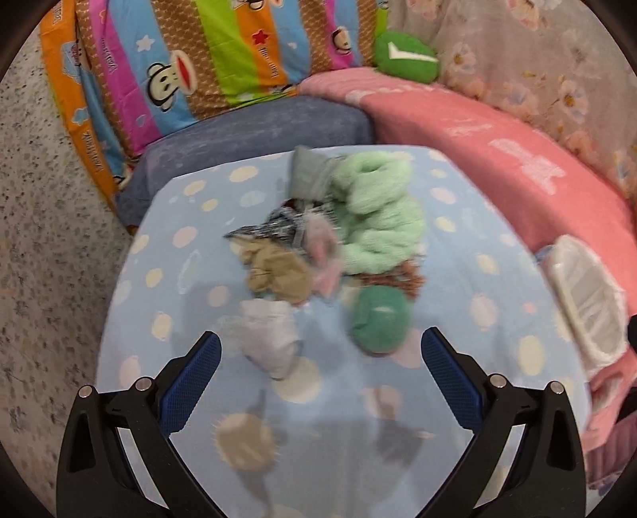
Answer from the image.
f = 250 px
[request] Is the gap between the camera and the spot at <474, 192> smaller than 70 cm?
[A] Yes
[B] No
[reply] A
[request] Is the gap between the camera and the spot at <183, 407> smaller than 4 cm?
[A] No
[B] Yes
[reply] A
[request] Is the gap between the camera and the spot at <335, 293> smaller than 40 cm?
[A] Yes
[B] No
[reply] A
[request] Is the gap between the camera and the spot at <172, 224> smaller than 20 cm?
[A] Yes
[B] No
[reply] B
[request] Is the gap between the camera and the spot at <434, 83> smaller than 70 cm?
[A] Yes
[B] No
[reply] B
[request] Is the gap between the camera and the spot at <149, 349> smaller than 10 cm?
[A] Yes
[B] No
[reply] B
